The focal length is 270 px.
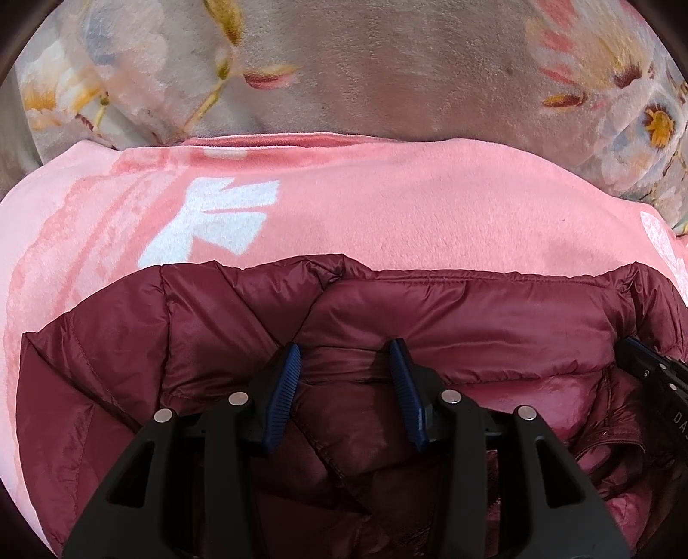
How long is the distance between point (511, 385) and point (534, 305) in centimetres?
4.0

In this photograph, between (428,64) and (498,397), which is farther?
(428,64)

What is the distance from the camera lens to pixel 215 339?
0.330 ft

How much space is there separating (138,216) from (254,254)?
0.113 metres

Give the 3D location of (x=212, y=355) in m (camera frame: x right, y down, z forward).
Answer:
(-0.055, 0.032, 0.097)

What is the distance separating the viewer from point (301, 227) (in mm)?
156

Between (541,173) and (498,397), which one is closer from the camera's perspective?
(498,397)

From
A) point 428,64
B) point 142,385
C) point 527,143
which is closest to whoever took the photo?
point 142,385

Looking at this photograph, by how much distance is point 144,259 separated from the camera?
13.9cm

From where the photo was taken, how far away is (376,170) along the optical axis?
0.188 m

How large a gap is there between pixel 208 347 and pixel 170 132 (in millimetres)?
231

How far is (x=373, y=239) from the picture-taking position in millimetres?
148

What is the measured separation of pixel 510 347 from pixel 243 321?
0.116m

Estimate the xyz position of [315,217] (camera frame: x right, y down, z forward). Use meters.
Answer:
(-0.018, -0.038, 0.161)

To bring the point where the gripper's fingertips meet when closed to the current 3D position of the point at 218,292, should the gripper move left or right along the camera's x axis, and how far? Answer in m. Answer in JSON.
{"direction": "left", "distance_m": 0.057}

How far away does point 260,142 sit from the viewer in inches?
7.98

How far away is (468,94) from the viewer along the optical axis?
15.6 centimetres

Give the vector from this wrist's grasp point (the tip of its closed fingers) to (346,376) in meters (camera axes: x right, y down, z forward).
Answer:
(0.001, 0.004, -0.030)

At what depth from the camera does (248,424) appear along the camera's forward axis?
2.55 inches

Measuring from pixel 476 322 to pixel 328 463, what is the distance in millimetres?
81

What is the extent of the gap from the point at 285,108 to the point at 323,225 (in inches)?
4.70

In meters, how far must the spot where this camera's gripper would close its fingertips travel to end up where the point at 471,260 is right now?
0.084

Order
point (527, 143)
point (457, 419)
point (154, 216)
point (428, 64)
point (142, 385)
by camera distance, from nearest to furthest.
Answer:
point (457, 419)
point (142, 385)
point (428, 64)
point (154, 216)
point (527, 143)

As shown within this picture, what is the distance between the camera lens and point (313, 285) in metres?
0.117

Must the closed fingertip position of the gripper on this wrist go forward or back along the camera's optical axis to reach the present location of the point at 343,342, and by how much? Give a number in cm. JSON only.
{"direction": "back", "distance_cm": 2.4}

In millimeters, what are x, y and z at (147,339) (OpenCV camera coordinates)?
(-89, 27, 93)
